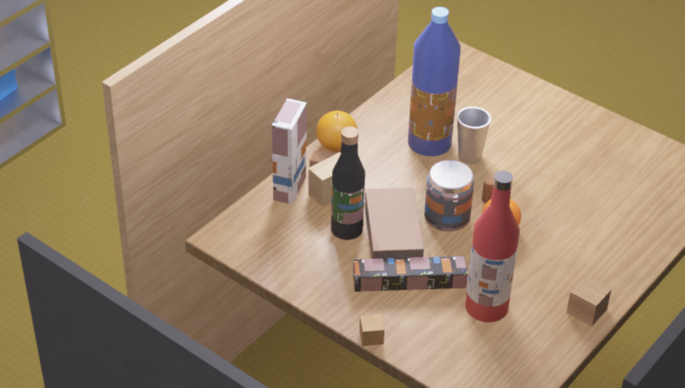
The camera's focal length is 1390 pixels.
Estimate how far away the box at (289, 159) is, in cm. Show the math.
True span ≈ 19.9 cm
Endpoints: (289, 99), (289, 203)
Apparent span = 203 - 99 = 104 px
Distance from the camera = focal length × true span / apparent span = 1390 × 19.9 / 104 = 266.0 cm
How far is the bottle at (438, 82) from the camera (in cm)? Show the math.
True span ≈ 8.4 cm
Endpoints: (412, 79), (456, 84)
Apparent span = √((456 - 412)² + (84 - 79)²) = 44 px
Distance from the camera = focal length × true span / apparent span = 1390 × 8.4 / 44 = 265.4 cm
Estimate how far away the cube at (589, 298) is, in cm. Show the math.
True span ≈ 7.1 cm
Endpoints: (579, 318), (598, 282)
Apparent span = √((598 - 579)² + (318 - 282)²) = 41 px
Distance from the camera = focal length × true span / apparent span = 1390 × 7.1 / 41 = 240.7 cm
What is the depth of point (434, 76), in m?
2.598
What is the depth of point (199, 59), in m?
2.581
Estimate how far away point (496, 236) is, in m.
2.272
